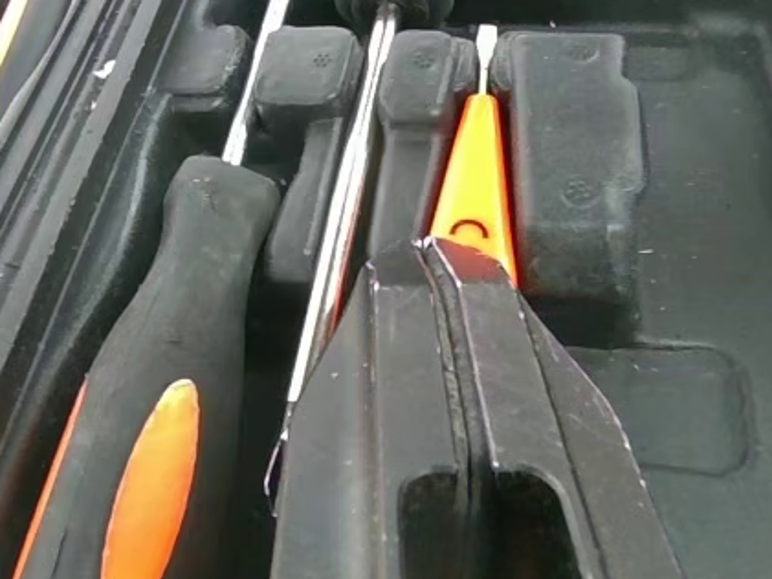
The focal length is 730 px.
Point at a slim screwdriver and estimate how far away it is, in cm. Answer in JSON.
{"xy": [118, 556], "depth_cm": 8.2}
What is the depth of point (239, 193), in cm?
11.5
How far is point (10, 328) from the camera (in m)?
0.10
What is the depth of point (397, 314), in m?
0.07
